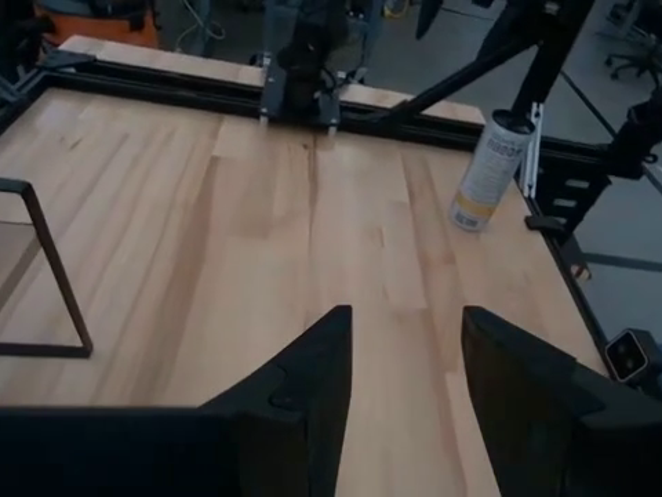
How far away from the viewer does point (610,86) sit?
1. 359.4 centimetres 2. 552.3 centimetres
1

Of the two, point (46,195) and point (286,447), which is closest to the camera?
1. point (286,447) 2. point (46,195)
1

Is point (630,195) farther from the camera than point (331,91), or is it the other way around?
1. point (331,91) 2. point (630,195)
2

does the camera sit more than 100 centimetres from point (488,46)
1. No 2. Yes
1

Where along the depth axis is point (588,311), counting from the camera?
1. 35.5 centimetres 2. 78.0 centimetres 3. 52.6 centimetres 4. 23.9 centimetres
3

